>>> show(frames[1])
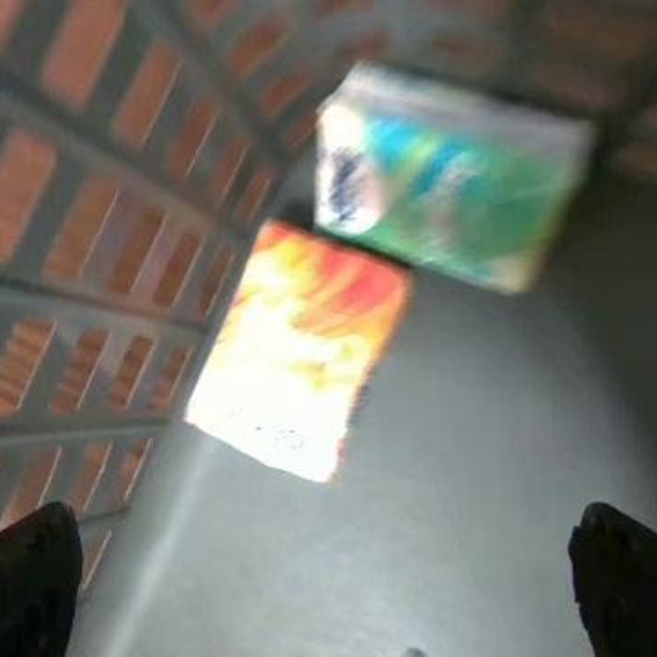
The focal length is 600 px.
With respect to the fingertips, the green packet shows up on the right side of the frame.
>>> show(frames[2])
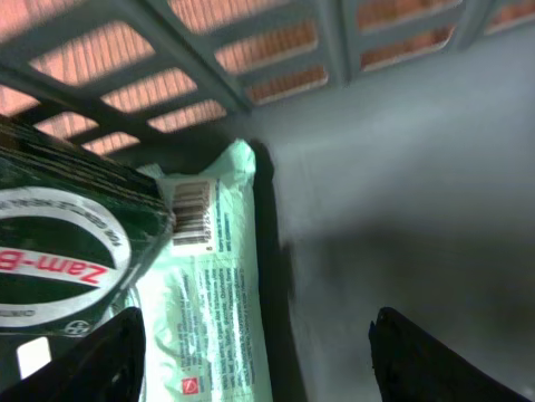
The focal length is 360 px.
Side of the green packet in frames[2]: left.
